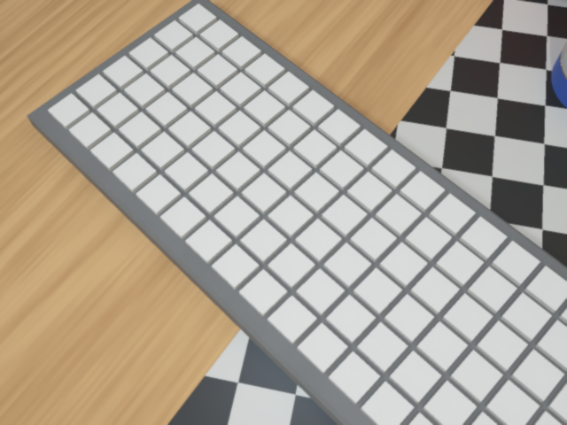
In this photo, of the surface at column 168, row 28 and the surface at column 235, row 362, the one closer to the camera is the surface at column 235, row 362.
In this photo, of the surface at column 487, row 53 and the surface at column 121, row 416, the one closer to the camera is the surface at column 121, row 416.
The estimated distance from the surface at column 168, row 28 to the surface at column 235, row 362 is 20 centimeters.
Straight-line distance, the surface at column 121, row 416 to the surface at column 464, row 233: 18 centimeters.
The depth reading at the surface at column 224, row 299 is 30 centimeters.
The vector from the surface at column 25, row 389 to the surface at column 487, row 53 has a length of 32 centimeters.
